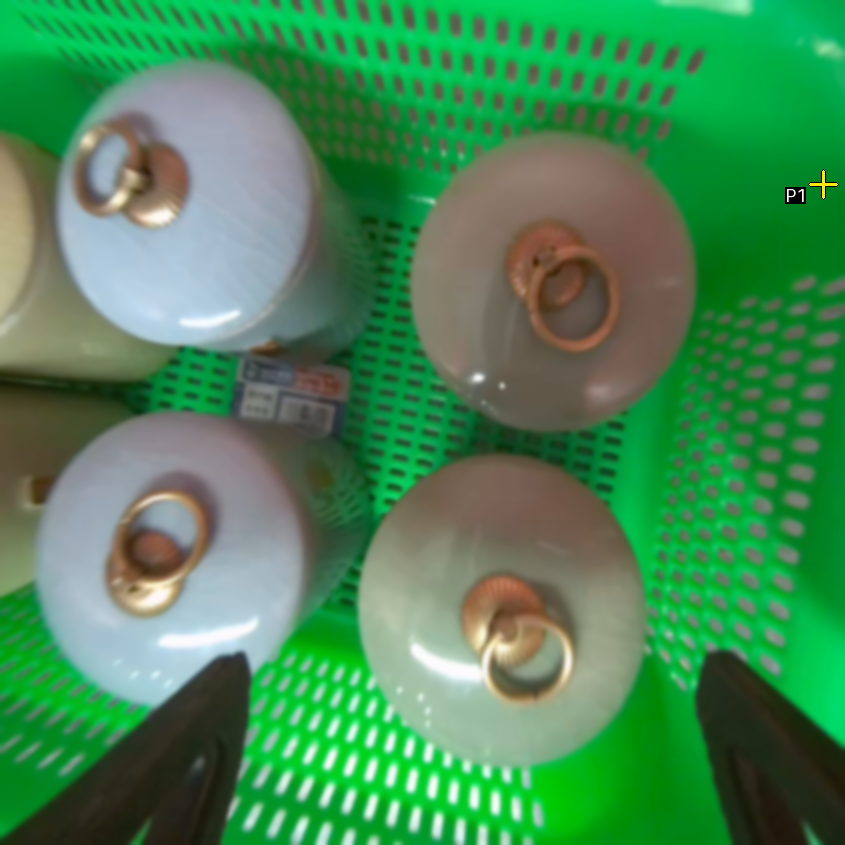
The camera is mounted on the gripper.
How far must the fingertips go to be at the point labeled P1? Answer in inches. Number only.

6.2

